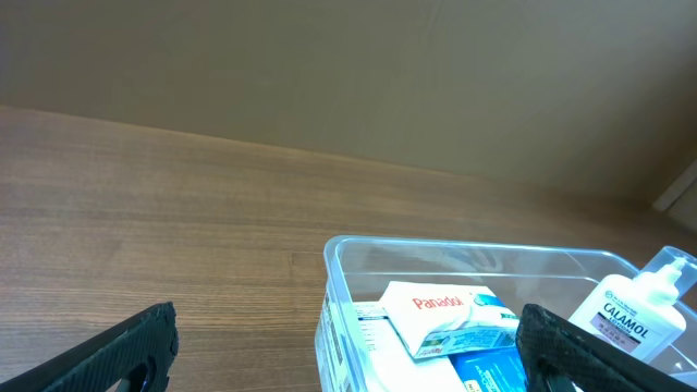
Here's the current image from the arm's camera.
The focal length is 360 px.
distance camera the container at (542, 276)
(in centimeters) 35.1
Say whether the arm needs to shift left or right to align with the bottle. right
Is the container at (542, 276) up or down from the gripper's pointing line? down
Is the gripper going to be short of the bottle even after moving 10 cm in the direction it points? Yes.
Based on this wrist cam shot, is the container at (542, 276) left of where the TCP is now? No.
